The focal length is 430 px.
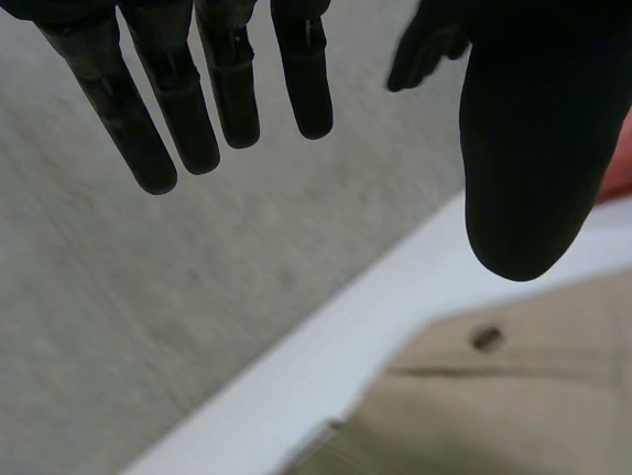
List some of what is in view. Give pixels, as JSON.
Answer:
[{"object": "tan garment", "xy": [500, 414]}]

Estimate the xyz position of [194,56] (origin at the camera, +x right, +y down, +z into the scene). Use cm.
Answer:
(-17.7, -26.3, 62.3)

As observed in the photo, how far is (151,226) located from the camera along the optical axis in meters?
0.563

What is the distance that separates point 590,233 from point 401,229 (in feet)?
1.217

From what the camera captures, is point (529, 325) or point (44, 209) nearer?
point (529, 325)

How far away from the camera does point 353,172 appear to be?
74.2 cm

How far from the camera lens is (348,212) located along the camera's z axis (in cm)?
72.5

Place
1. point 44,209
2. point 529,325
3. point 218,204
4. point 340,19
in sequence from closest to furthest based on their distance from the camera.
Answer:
point 529,325 < point 44,209 < point 218,204 < point 340,19

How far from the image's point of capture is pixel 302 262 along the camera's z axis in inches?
26.35

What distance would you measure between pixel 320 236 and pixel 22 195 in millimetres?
407

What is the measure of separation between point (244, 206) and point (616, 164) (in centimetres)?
45.0

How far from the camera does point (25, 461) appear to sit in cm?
46.3

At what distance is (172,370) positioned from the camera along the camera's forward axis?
55.3cm

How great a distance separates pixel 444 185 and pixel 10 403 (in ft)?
2.486

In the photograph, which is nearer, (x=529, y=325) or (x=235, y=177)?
(x=529, y=325)

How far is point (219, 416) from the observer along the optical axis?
507 mm

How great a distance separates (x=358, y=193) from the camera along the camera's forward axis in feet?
2.430

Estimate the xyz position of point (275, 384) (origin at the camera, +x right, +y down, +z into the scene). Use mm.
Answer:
(-47, 171, 502)
